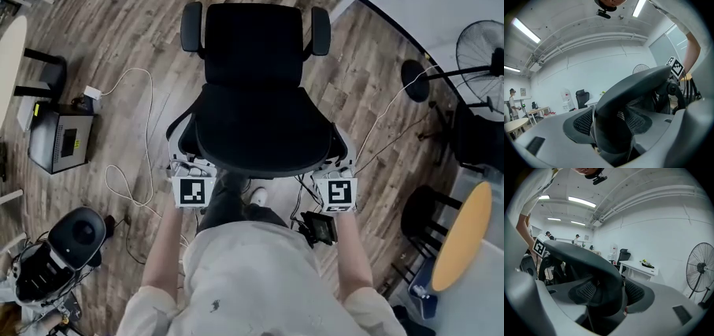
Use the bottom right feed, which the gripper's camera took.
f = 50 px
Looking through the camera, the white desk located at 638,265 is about 1.2 meters away.
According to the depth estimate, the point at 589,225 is 4.9 meters from the camera.
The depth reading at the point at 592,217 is 3.4 meters.
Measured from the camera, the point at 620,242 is 2.3 meters away.
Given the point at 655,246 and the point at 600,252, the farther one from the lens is the point at 600,252.
